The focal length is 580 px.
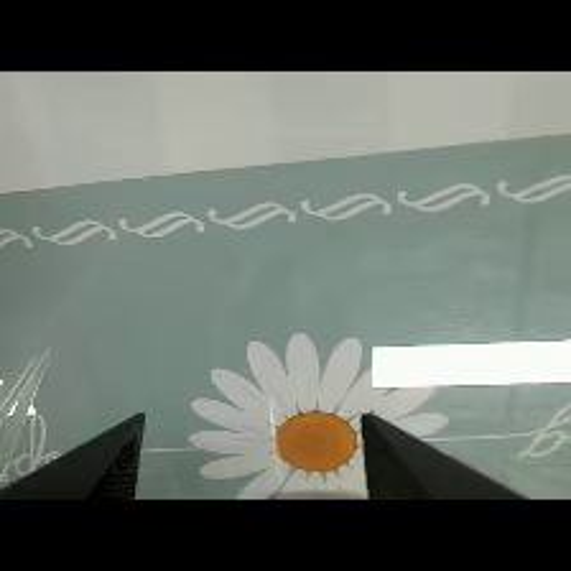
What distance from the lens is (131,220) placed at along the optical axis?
0.231 metres

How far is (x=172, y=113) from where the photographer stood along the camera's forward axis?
21.0 centimetres

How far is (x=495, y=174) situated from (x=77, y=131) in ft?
0.501

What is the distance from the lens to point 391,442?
0.169m

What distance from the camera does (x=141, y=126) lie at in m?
0.213

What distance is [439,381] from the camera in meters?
0.254

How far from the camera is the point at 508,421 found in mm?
260

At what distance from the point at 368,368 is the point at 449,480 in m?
0.113

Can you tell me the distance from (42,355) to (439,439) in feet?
0.610

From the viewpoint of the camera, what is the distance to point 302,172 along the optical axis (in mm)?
217

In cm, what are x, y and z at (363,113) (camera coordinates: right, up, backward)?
(4.0, 7.2, -20.5)

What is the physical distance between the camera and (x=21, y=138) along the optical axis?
21.7 cm

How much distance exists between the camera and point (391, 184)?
0.216 m

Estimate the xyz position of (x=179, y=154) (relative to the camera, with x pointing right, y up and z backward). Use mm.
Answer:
(-25, 61, -217)

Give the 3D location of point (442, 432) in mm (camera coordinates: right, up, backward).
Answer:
(88, -52, -266)

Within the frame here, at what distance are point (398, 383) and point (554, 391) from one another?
65 millimetres

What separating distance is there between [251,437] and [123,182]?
132mm

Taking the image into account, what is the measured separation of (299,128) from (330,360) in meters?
0.099
